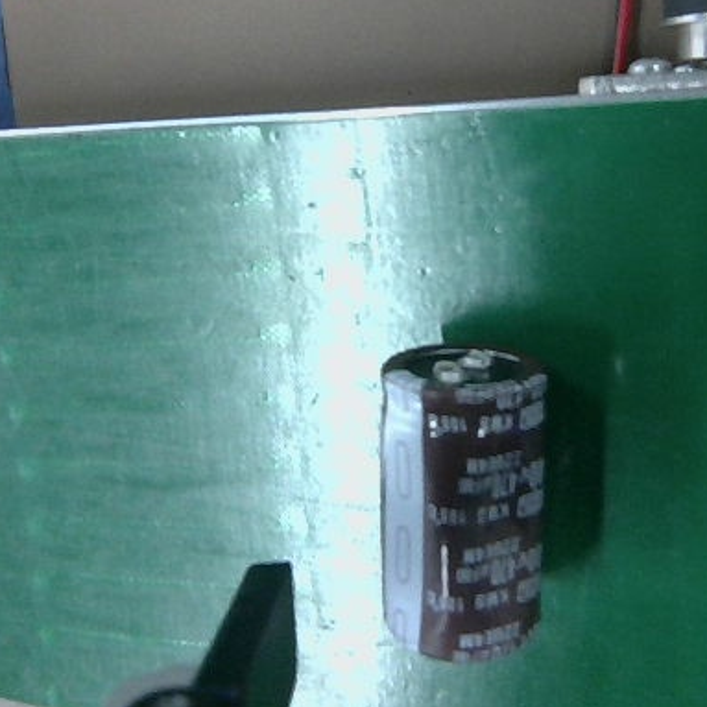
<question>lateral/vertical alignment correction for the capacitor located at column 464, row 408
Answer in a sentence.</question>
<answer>Move 8 millimetres to the left and 38 millimetres up to align with the capacitor.</answer>
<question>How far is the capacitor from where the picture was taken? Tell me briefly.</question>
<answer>145 millimetres, roughly.</answer>
